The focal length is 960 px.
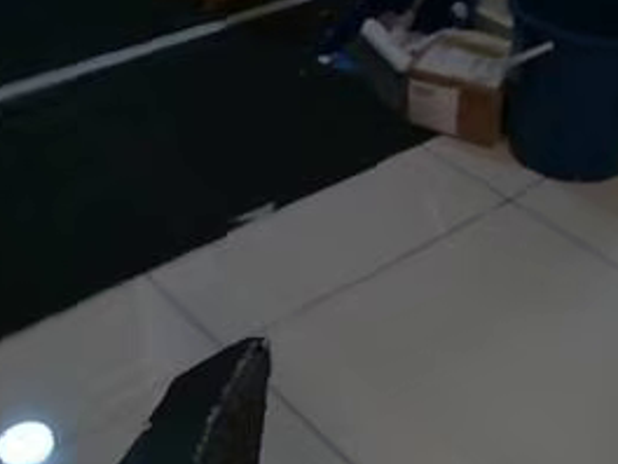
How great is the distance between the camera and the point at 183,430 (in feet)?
0.291

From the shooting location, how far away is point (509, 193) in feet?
4.715

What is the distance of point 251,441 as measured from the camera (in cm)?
10.2

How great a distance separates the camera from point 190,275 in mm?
1312

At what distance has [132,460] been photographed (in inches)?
3.41

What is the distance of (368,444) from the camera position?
1.080 meters
